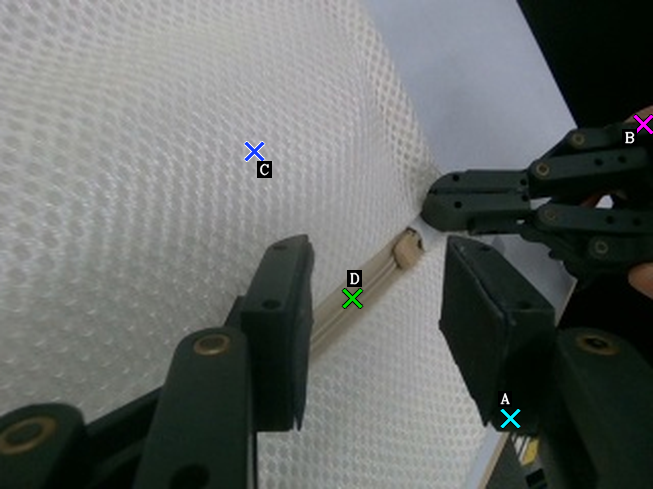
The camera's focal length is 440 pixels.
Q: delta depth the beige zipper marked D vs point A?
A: approximately 7.4cm
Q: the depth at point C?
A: approximately 12.9cm
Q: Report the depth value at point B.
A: approximately 17.3cm
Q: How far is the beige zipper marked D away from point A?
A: approximately 7.8cm
